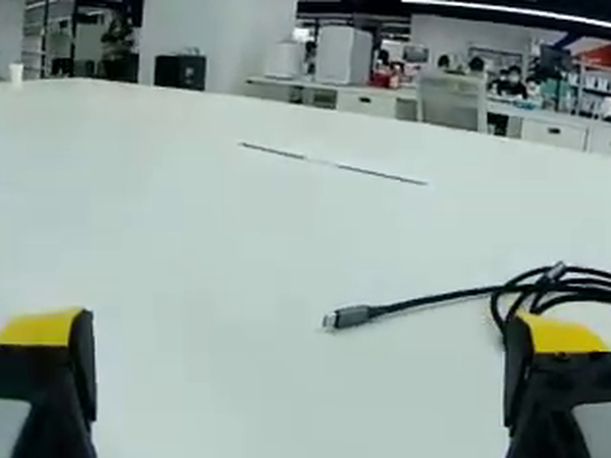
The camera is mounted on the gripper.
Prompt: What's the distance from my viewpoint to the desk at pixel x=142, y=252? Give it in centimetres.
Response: 27.3 cm

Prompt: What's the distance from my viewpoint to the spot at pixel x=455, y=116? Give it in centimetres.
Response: 198.4 cm

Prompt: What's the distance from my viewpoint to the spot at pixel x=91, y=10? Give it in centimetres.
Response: 457.8 cm

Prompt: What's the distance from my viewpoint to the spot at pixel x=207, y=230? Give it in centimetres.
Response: 32.2 cm

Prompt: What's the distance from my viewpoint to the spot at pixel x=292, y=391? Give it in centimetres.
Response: 17.3 cm

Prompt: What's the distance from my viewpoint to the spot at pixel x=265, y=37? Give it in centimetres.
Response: 334.0 cm

